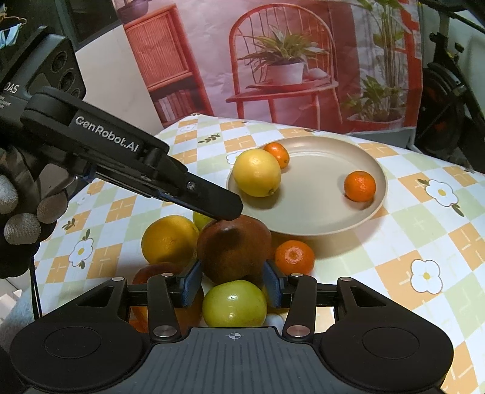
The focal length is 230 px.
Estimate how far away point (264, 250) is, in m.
0.15
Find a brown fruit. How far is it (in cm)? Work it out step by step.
Location: (233, 251)
Edges: (196, 248), (271, 251)
Size in pixels = √((271 - 196)² + (251 - 248)²) = 75 px
Real size ≈ 5.1 cm
Distance = focal length · real size / size in pixels = 230 · 5.1 / 75 = 15.6 cm
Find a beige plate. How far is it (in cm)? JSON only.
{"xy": [310, 204], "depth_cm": 24.9}
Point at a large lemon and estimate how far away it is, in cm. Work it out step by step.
Location: (256, 171)
Edges: (232, 173), (280, 173)
Size in pixels = 280 - 232 = 48 px
Real size ≈ 5.6 cm
Distance = focal length · real size / size in pixels = 230 · 5.6 / 48 = 26.8 cm
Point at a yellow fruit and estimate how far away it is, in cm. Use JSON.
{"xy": [169, 240], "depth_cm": 20.1}
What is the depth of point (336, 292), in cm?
8.5
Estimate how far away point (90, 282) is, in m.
0.24
